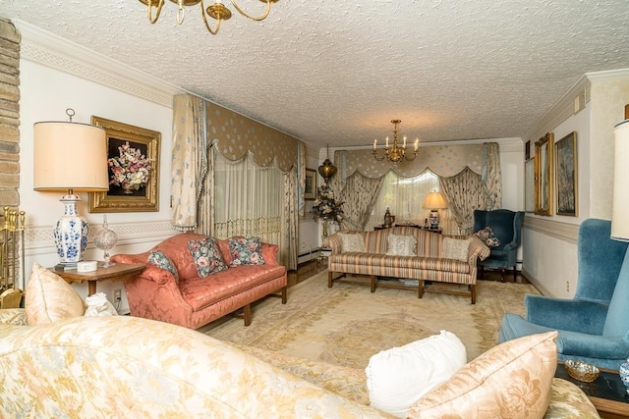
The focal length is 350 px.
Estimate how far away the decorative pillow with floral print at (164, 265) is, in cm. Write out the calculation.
Endpoints: (148, 256), (178, 273)
Physical span ≈ 30.2 cm
Span in pixels = √((178 - 148)² + (273 - 256)²) = 34 px
Distance = focal length × physical span / span in pixels = 350 × 30.2 / 34 = 310.9 cm
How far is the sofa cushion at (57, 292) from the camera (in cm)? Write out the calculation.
Endpoints: (37, 264), (37, 325)
Physical span ≈ 23.8 cm
Span in pixels = 325 - 264 = 61 px
Distance = focal length × physical span / span in pixels = 350 × 23.8 / 61 = 136.6 cm
